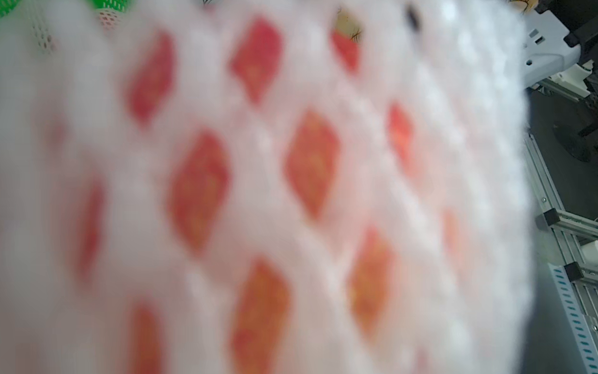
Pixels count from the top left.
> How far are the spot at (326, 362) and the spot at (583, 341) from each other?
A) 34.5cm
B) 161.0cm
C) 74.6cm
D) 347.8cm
C
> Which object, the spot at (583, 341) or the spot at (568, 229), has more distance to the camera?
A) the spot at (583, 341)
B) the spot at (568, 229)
B
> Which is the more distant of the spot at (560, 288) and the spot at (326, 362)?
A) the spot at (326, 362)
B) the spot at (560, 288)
B
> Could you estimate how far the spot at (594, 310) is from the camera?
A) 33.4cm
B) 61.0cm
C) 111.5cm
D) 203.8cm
B
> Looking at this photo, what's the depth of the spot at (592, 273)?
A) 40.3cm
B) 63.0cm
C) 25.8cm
B
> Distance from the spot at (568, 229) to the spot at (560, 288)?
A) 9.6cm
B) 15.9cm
B
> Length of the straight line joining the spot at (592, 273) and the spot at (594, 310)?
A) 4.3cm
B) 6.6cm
B
